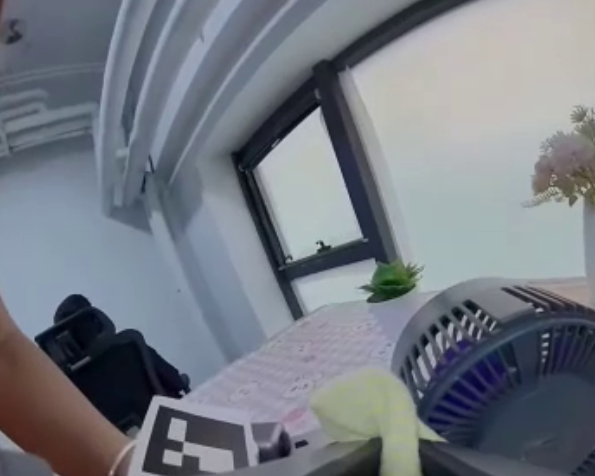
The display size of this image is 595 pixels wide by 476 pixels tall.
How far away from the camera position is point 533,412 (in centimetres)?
6.3

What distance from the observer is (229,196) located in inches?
74.50

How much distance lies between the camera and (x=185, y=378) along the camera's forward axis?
1.352 meters

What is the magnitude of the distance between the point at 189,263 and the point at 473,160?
7.080 ft

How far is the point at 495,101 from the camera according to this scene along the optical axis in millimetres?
760

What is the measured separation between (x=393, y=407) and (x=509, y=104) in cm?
109.2

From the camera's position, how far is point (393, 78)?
106.8 centimetres

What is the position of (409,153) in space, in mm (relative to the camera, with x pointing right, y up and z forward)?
(450, 387, 1080)

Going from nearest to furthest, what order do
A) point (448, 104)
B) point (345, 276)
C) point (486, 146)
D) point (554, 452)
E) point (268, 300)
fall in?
1. point (554, 452)
2. point (486, 146)
3. point (448, 104)
4. point (345, 276)
5. point (268, 300)

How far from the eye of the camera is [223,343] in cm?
220.3

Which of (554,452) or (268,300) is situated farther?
(268,300)

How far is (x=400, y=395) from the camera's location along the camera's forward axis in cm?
8.4

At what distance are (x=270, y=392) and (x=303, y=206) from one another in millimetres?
1255

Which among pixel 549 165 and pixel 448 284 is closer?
pixel 549 165

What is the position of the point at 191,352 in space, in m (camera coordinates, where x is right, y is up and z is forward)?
(-0.966, -0.908, 2.201)

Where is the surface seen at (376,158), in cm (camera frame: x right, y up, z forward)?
(33.9, 37.9, 120.1)

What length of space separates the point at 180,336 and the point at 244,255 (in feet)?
3.360

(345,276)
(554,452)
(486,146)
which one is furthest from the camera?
(345,276)

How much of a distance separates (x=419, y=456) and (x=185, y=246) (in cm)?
246.4

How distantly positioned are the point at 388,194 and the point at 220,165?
3.996 ft

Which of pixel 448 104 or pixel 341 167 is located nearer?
pixel 448 104

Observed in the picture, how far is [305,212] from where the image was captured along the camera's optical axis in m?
1.649

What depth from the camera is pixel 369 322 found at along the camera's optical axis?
2.114 ft
